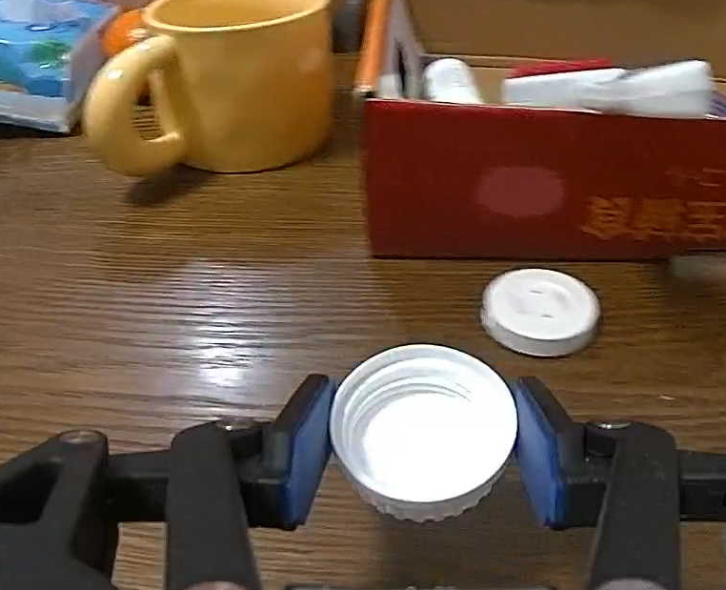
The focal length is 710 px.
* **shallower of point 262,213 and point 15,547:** Point 15,547
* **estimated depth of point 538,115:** 239 mm
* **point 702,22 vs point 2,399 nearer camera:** Point 2,399
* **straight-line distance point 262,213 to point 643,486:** 254 mm
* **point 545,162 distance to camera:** 252 mm
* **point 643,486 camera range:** 85 mm
